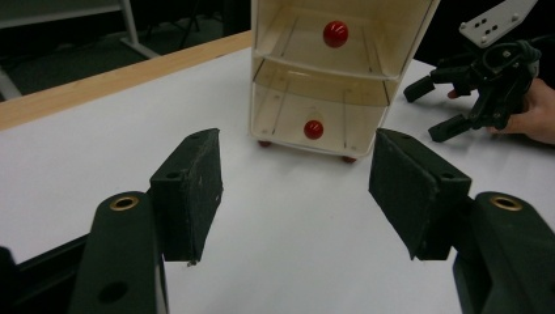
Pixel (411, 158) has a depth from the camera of 8.5 centimetres.
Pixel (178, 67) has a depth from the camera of 46.7 centimetres.
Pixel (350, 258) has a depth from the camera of 22.3 centimetres.
